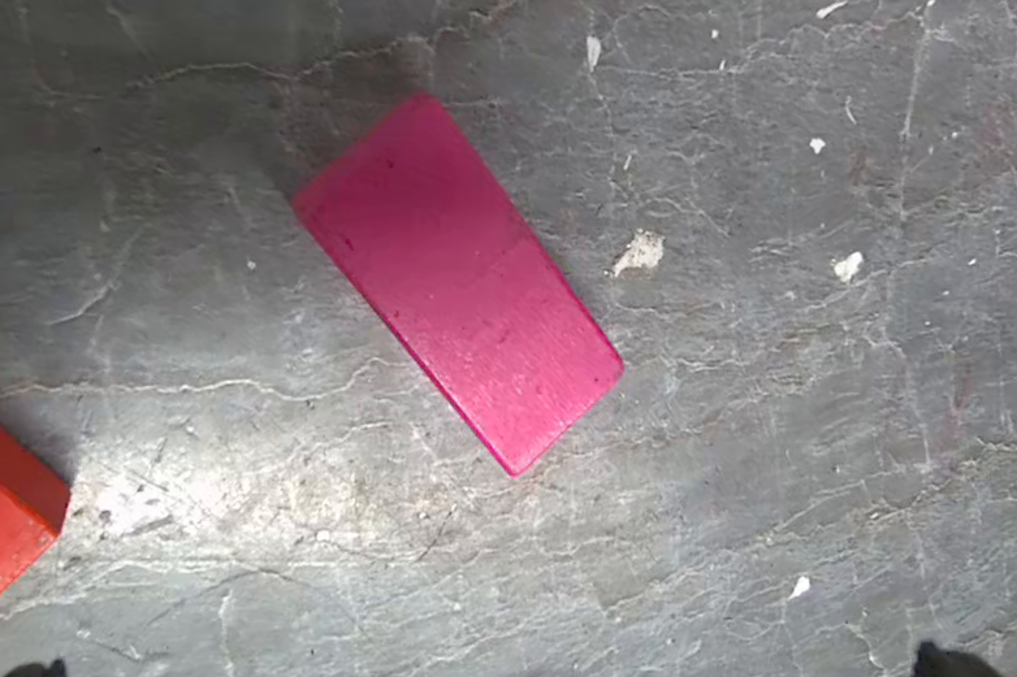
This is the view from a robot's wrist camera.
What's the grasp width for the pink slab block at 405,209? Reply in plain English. The real-world width of the pink slab block at 405,209 is close to 3 centimeters.
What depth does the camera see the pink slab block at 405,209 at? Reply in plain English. In this image, the depth of the pink slab block at 405,209 is roughly 14 centimeters.
